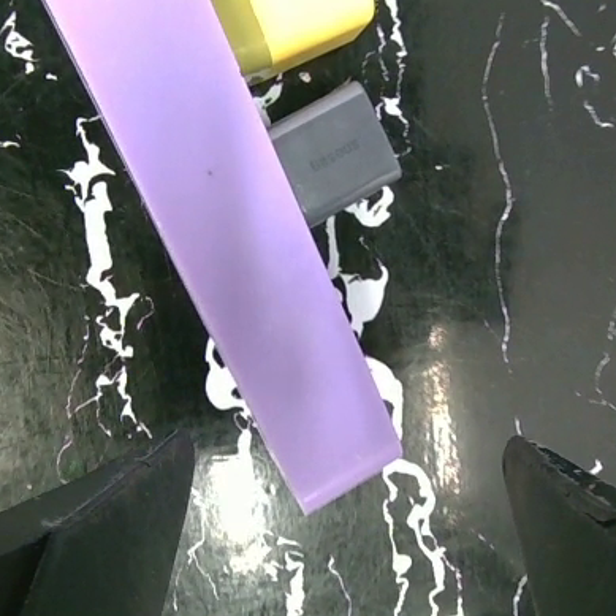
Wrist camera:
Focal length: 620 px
If a robot told to pick up whichever of the strip or the grey plug is on the right grabbed the wrong one, which did it grab?
A. the strip B. the grey plug
A.
Would denying that the grey plug is to the right of the strip be a mistake?
A. yes B. no
A.
